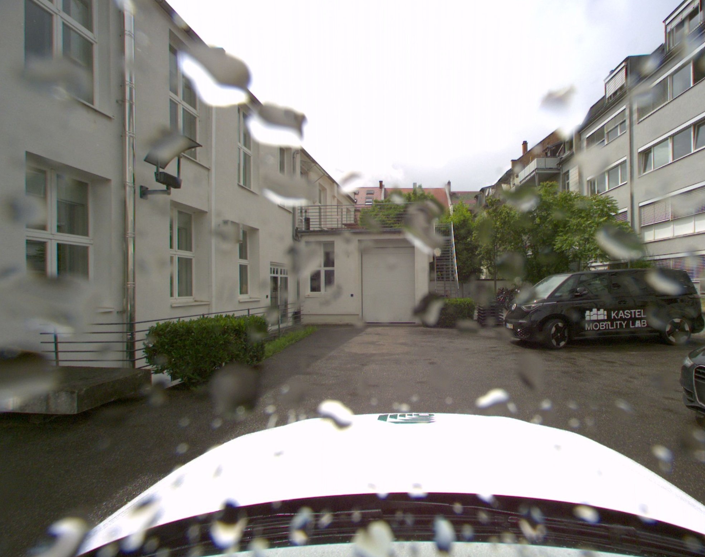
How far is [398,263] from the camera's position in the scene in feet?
50.8

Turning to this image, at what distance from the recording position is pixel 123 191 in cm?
749

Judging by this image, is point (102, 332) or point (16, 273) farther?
point (102, 332)

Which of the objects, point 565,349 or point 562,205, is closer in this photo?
point 565,349

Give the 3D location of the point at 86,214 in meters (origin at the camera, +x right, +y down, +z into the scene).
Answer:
(-4.95, -1.18, 7.39)

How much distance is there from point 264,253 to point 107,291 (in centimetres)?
606

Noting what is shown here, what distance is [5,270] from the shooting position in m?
5.65

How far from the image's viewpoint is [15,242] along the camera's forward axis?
5769 mm

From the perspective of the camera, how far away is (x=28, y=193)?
5.93 meters

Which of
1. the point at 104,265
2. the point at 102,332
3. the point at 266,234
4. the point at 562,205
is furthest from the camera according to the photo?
the point at 562,205

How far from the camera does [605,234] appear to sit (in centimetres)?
1577

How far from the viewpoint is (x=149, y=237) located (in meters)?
8.06

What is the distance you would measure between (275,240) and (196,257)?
13.8ft

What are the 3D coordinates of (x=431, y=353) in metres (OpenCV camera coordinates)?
(1.76, 1.63, 7.42)

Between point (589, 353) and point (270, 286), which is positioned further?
point (270, 286)

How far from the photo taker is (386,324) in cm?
1437

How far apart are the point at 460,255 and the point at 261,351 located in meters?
19.7

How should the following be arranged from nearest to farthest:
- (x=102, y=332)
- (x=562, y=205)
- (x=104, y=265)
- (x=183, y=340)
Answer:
(x=183, y=340) → (x=102, y=332) → (x=104, y=265) → (x=562, y=205)

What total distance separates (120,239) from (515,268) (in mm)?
23689

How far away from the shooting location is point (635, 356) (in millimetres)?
6390

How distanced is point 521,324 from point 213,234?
27.7ft

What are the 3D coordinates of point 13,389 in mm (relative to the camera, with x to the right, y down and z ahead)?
(-3626, 1195, 4336)

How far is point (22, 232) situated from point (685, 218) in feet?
74.6
